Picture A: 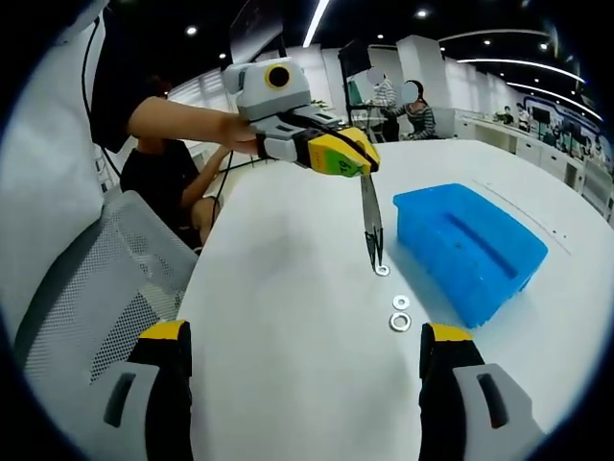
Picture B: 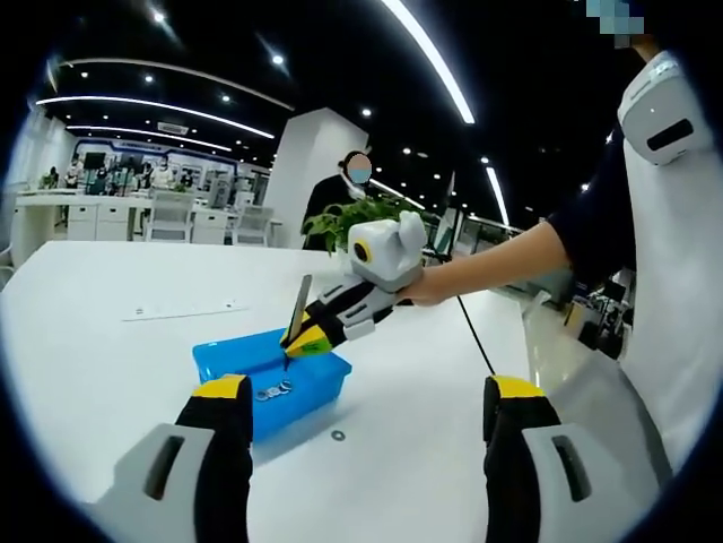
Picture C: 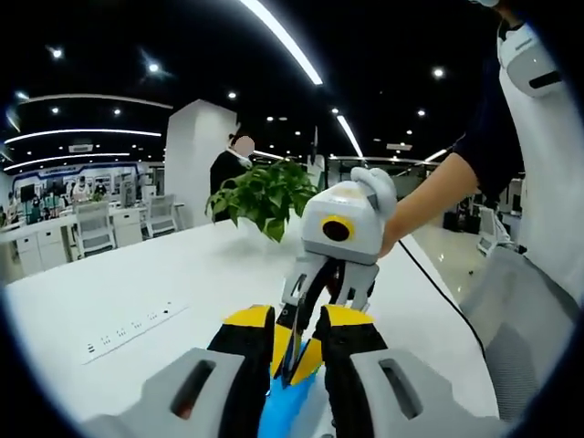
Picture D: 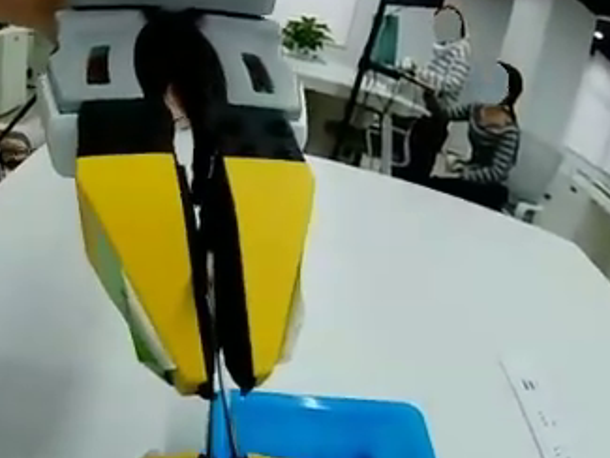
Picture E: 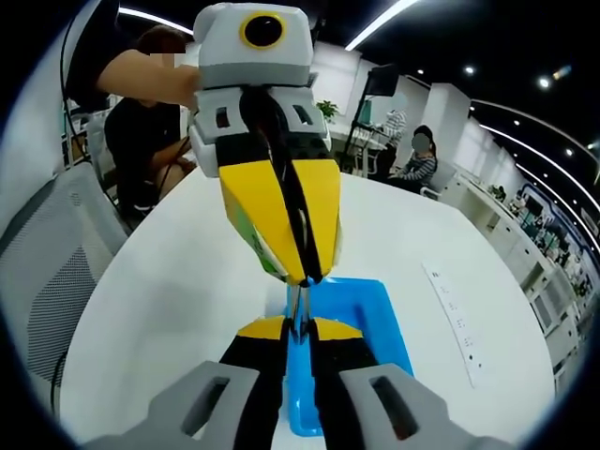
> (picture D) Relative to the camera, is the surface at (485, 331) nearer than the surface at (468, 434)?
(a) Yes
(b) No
(b) No
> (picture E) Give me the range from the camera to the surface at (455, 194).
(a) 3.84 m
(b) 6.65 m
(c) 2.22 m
(c) 2.22 m
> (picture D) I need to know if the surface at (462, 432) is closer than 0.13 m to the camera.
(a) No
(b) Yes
(a) No
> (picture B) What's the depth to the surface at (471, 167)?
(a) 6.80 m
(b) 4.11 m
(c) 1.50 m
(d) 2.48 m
(b) 4.11 m
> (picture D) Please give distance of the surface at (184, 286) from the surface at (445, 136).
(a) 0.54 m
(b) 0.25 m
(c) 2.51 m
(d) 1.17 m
(c) 2.51 m
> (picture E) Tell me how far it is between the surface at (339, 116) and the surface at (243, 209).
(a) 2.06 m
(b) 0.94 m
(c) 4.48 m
(c) 4.48 m
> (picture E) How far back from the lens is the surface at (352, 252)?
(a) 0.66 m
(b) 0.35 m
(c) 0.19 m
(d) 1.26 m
(b) 0.35 m
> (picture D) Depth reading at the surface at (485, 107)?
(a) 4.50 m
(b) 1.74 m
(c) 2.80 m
(b) 1.74 m
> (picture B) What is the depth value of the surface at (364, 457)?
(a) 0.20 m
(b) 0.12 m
(a) 0.20 m
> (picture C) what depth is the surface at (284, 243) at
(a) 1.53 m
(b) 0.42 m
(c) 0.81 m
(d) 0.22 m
(c) 0.81 m
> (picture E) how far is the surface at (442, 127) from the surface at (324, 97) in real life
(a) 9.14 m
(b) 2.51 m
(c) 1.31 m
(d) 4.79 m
(b) 2.51 m
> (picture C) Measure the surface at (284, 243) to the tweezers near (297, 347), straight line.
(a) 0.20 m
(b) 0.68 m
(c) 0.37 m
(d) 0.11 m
(b) 0.68 m
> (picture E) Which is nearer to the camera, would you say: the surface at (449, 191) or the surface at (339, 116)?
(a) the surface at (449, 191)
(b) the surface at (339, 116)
(a) the surface at (449, 191)
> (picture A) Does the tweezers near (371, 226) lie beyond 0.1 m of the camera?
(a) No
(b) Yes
(b) Yes
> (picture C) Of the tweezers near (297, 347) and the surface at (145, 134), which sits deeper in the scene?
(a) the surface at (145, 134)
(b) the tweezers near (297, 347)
(a) the surface at (145, 134)
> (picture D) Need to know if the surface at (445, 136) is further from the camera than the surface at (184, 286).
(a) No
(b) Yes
(b) Yes
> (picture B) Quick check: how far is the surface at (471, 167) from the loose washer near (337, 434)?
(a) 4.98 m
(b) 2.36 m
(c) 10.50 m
(a) 4.98 m
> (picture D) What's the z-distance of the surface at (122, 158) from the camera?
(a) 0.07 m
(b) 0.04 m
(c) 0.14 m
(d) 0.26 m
(a) 0.07 m
